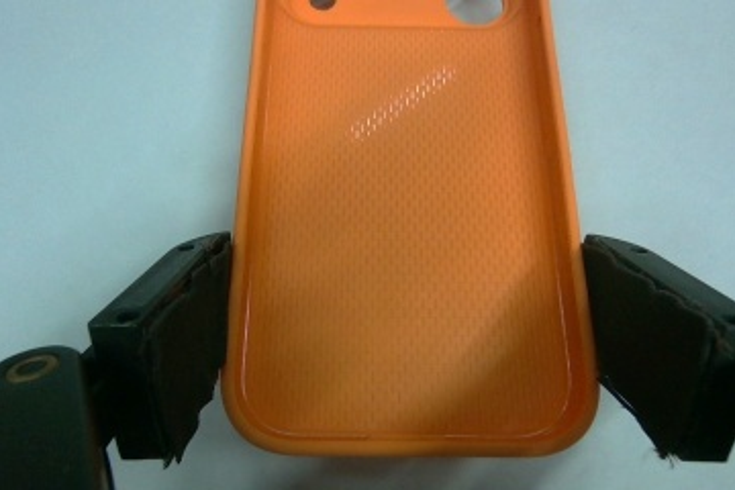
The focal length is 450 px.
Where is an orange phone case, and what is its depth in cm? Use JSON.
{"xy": [409, 333], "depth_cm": 8.8}
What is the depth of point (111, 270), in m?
0.121
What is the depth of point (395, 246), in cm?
9.3
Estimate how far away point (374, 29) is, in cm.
10.9
